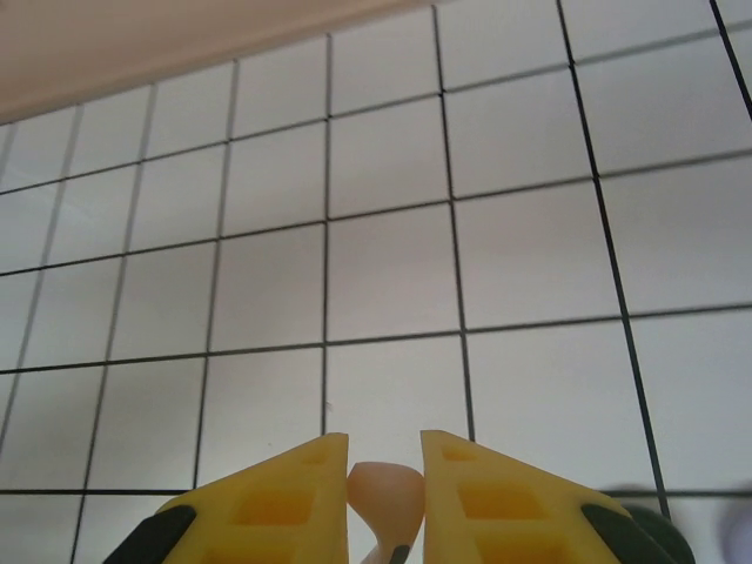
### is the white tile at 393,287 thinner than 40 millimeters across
Nope.

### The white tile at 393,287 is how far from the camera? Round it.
About 0.34 meters.

